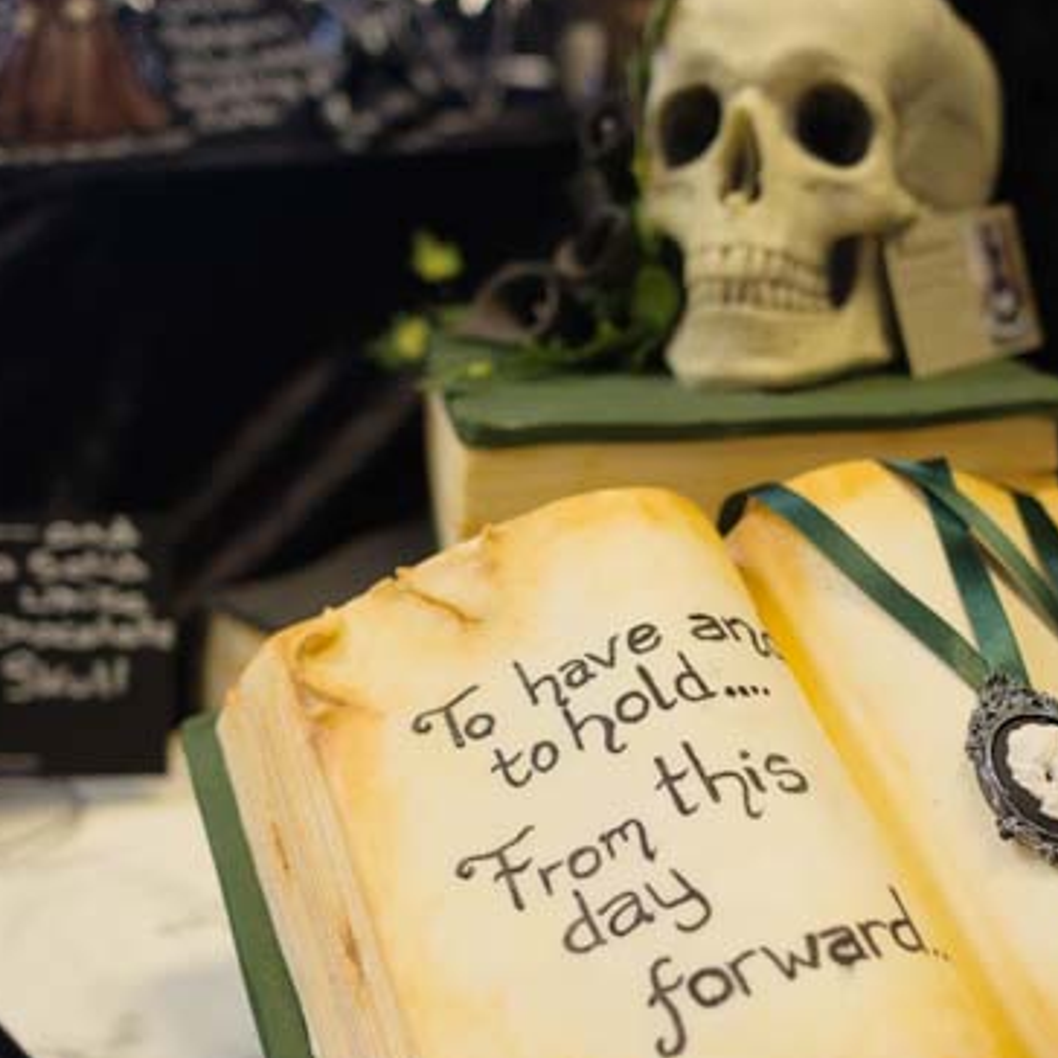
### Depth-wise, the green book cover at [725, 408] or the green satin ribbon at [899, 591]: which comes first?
green satin ribbon

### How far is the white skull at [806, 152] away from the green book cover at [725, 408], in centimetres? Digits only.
9.9

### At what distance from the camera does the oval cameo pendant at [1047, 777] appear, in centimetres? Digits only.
68.3

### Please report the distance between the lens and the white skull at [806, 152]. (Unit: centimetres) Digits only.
87.3

